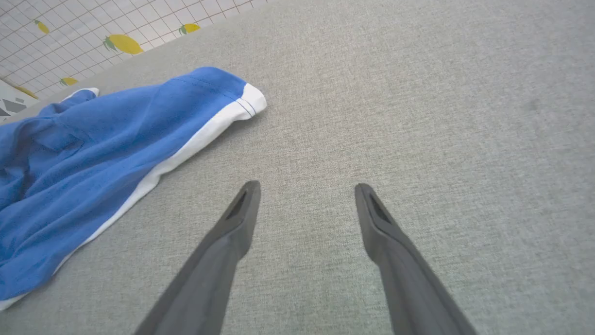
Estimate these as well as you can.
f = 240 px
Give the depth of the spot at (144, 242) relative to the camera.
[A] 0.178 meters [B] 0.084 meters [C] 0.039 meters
[A] 0.178 meters

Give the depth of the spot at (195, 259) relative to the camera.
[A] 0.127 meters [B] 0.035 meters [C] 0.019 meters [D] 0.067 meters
[D] 0.067 meters

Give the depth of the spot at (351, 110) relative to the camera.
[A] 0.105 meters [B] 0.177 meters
[B] 0.177 meters

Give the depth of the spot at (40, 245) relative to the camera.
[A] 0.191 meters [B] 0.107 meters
[A] 0.191 meters

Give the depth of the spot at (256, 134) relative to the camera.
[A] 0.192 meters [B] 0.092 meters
[A] 0.192 meters

